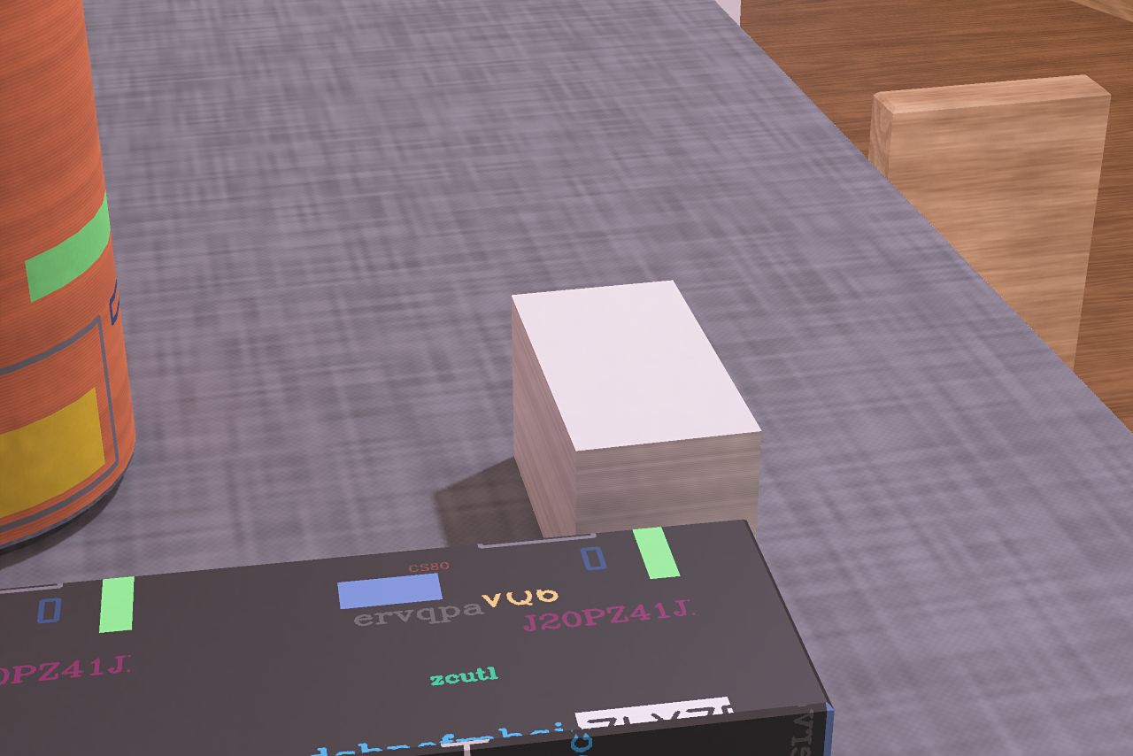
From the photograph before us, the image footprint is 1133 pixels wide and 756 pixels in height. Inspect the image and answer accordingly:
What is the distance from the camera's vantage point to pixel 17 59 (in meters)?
0.323

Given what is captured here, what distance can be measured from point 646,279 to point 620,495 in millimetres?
141

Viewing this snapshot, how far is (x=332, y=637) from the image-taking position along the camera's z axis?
0.902 ft

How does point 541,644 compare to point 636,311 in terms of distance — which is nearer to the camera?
point 541,644

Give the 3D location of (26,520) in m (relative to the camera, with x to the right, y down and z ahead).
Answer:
(-0.098, 0.026, 0.356)

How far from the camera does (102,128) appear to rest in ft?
1.803

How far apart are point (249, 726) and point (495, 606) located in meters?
0.042

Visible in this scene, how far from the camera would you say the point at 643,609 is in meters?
0.281

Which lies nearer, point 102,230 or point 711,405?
point 711,405

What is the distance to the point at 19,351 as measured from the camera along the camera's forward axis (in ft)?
1.122

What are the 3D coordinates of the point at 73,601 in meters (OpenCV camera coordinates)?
(-0.071, 0.032, 0.283)

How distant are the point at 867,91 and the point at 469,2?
2.334m

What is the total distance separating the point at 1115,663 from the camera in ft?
1.085

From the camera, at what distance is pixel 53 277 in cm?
34.3

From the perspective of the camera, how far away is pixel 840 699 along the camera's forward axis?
12.69 inches

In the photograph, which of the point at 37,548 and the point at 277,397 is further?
the point at 277,397

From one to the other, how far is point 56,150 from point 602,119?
242 millimetres
